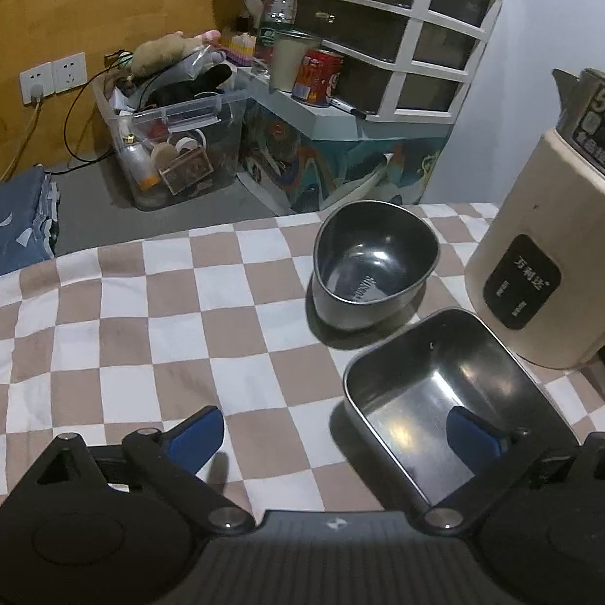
Query: To drag the wall socket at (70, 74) away from the centre of the photo, which way should it be pulled, right or left?
Result: Left.
Query: Which vertical edge of the frame is the closest one to the wall socket, left or right?
Result: Left.
